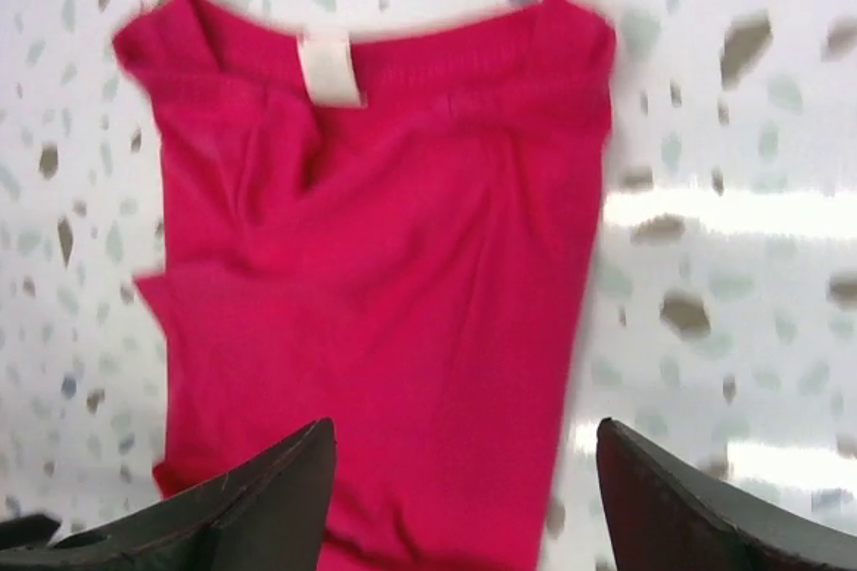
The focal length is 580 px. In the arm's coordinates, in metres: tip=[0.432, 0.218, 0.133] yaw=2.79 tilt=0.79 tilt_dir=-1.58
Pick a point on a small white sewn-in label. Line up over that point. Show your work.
Small white sewn-in label: at (326, 55)
Going straight down, the gripper lands at: (548, 368)
Error right in the picture ≈ -0.095 m
Error up in the picture ≈ 0.134 m
Picture right, in the arm's axes = (cos(yaw), sin(yaw)) = (cos(2.79), sin(2.79)) = (-0.939, 0.344)
Picture up, in the arm's axes = (-sin(yaw), cos(yaw)) = (-0.344, -0.939)
Move = error right * picture right + error up * picture up = -0.095 * (-0.939, 0.344) + 0.134 * (-0.344, -0.939) = (0.043, -0.159) m
Goal = tip + move = (0.432, 0.218) + (0.043, -0.159) = (0.475, 0.059) m
Distance to move = sqrt(0.043^2 + (-0.159)^2) = 0.165 m
Lined up before the move (within 0.02 m)? 0.165 >= 0.02, so no
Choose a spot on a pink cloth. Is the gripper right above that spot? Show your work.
Pink cloth: at (377, 264)
Going straight down, the gripper lands at: (548, 368)
Error right in the picture ≈ -0.081 m
Error up in the picture ≈ 0.046 m
Picture right, in the arm's axes = (cos(yaw), sin(yaw)) = (cos(2.79), sin(2.79)) = (-0.939, 0.344)
Picture up, in the arm's axes = (-sin(yaw), cos(yaw)) = (-0.344, -0.939)
Move = error right * picture right + error up * picture up = -0.081 * (-0.939, 0.344) + 0.046 * (-0.344, -0.939) = (0.060, -0.071) m
Goal = tip + move = (0.432, 0.218) + (0.060, -0.071) = (0.492, 0.147) m
Distance to move = sqrt(0.060^2 + (-0.071)^2) = 0.093 m
Lined up (within 0.02 m)? 0.093 >= 0.02, so no
